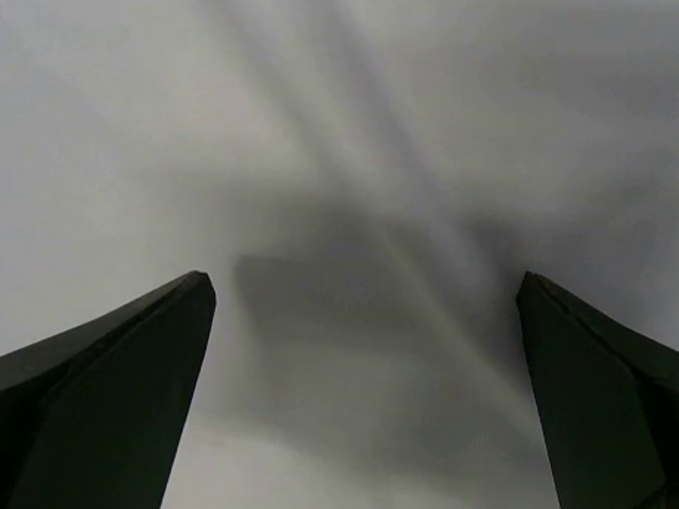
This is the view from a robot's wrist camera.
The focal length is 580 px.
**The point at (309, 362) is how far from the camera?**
169 mm

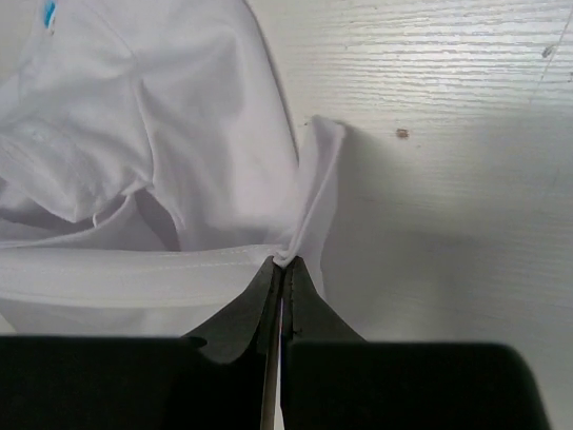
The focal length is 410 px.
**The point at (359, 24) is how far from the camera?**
211 mm

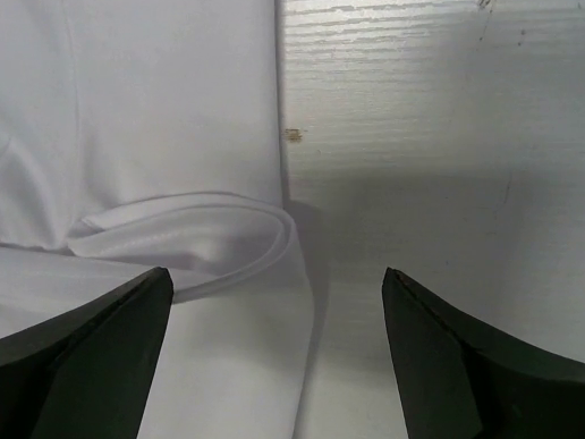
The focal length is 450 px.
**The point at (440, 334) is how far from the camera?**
92 mm

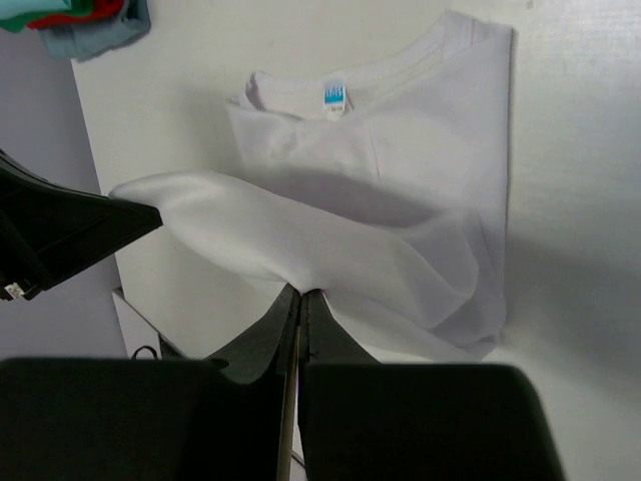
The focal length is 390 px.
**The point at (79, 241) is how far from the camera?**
263 mm

